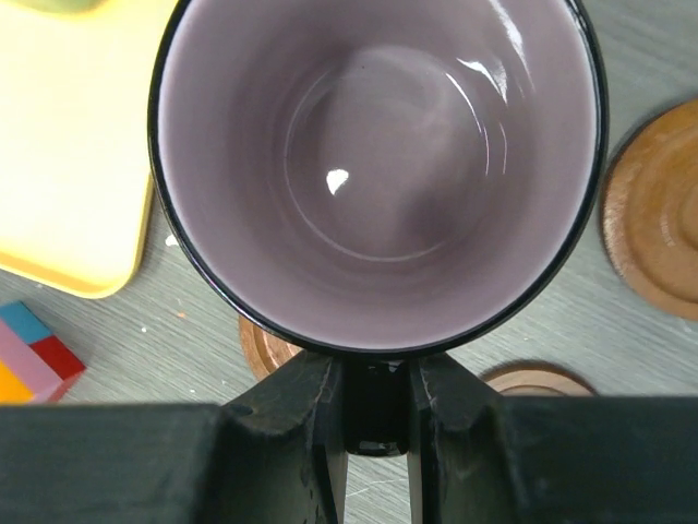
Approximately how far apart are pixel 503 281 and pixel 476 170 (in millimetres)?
44

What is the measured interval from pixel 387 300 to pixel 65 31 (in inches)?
10.84

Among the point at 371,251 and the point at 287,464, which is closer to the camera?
the point at 287,464

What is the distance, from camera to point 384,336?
0.344 feet

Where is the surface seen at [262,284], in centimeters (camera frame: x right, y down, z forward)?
(-2.0, 0.5, 11.3)

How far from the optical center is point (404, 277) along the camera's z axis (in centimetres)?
13.0

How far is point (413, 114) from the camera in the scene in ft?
0.447

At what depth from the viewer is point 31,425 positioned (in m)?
0.035

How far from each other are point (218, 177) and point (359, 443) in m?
0.071

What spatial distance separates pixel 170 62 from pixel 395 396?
0.085m

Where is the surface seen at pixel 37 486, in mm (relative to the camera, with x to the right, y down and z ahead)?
(-21, 15, 32)

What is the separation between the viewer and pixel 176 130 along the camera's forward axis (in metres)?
0.101

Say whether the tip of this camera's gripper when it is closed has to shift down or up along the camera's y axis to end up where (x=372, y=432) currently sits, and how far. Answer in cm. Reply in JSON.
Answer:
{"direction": "down", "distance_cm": 2.0}

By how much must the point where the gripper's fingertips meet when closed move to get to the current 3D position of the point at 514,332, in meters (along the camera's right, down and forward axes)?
(0.082, 0.019, 0.104)

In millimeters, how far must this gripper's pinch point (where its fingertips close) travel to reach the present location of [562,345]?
148

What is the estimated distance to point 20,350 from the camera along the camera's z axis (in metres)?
0.302

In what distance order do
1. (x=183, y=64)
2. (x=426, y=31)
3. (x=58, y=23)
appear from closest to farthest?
(x=183, y=64)
(x=426, y=31)
(x=58, y=23)

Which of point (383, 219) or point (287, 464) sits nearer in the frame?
point (287, 464)

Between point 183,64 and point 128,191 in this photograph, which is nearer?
point 183,64

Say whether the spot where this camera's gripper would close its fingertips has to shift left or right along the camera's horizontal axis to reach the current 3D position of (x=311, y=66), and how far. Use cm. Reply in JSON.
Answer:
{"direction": "left", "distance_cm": 1.9}

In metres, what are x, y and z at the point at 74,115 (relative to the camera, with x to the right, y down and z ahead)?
(-0.161, -0.087, 0.292)

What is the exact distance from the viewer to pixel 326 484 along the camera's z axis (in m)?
0.091

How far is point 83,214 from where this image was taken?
0.993ft

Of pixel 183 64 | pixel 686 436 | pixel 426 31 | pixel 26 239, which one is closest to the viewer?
pixel 686 436

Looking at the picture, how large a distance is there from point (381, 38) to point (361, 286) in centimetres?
6.7

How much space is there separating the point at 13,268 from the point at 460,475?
1.108ft

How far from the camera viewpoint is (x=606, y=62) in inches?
8.59
